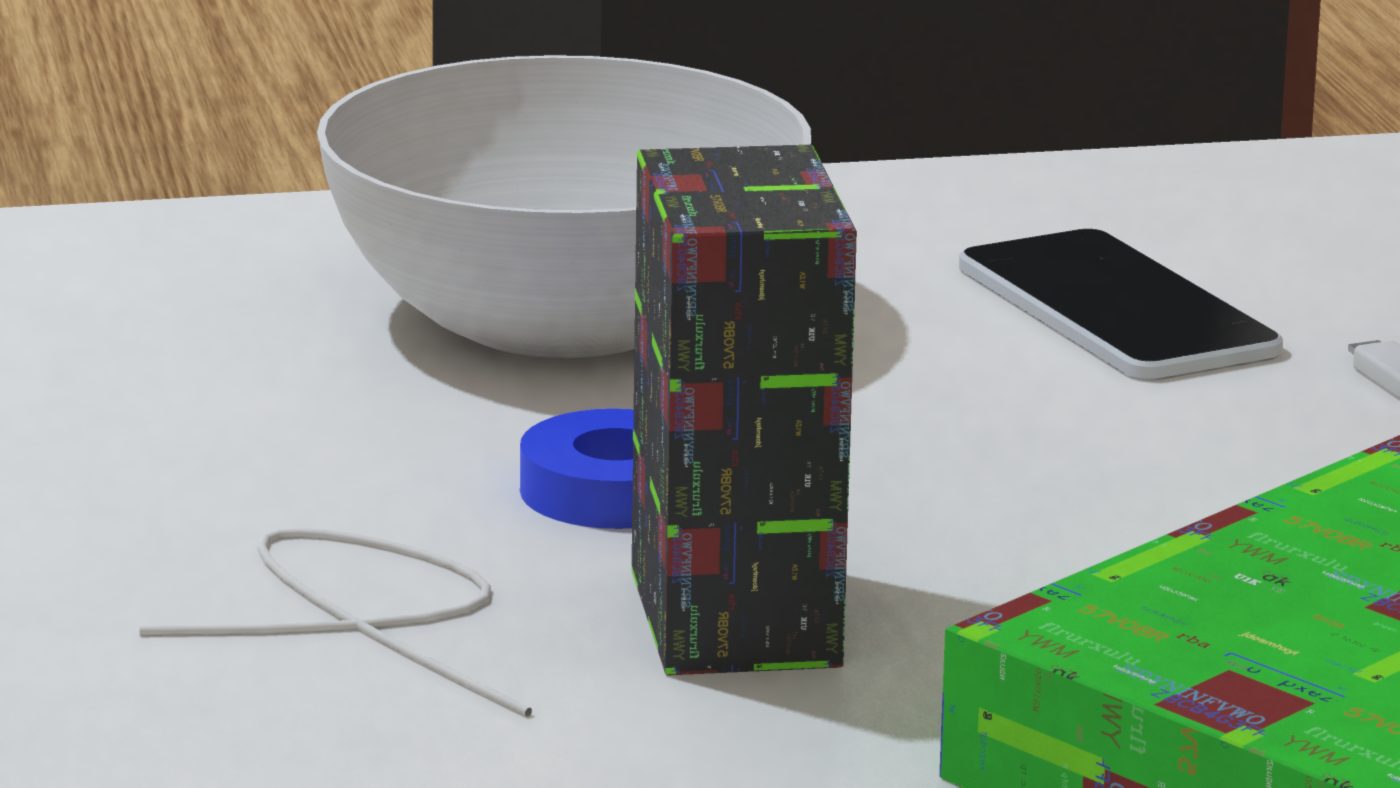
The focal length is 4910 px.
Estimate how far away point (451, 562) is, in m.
1.759
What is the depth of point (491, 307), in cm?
191.2
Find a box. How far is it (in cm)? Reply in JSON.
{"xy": [742, 407], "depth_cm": 164.7}
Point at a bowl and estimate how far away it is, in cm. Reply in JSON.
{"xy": [525, 162], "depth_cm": 205.8}
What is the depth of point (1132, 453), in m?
1.875
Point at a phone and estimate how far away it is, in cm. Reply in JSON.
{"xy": [1120, 304], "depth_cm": 200.2}
